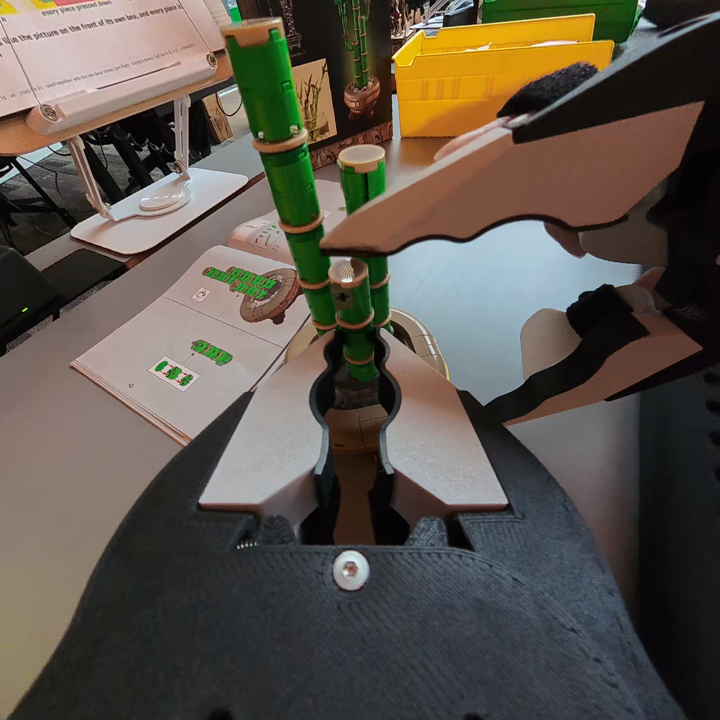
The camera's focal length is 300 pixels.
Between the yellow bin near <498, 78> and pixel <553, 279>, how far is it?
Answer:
35.6cm.
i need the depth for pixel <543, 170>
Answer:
8.1cm.
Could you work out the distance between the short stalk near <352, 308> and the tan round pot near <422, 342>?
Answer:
7.2cm.
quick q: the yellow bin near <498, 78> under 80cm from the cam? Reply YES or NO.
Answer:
YES.
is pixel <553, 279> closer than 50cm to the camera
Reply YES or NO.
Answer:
YES.
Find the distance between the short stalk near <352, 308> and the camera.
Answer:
12.5cm.
